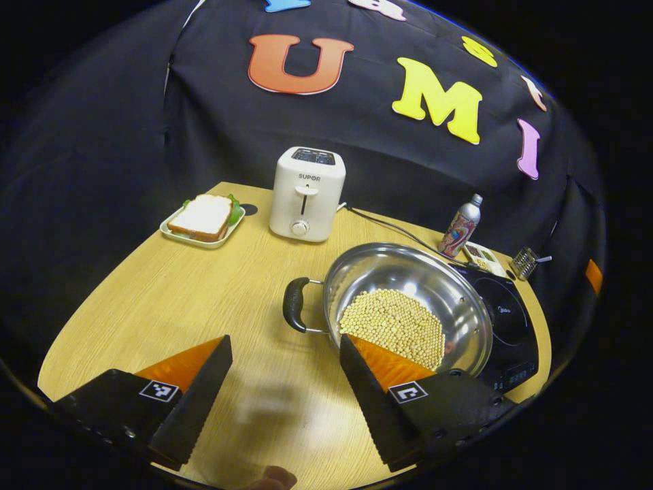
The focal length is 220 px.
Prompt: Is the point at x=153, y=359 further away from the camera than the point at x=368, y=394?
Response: Yes

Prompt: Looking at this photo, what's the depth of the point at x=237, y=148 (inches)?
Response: 22.0in

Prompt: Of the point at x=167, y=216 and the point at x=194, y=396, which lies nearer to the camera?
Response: The point at x=194, y=396

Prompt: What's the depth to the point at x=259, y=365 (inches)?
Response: 7.8in

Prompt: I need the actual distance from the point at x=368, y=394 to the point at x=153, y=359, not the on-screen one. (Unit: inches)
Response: 8.9in

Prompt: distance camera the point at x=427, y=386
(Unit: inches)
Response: 2.8in

